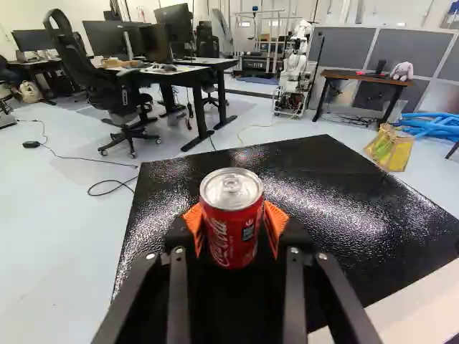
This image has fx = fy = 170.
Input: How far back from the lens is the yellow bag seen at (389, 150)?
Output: The camera is 166.4 centimetres from the yellow bag seen at (389, 150).
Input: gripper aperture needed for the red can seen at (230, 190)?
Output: Probably around 5.0 centimetres.
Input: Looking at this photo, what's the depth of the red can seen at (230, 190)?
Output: The red can seen at (230, 190) sits about 14.7 centimetres away.
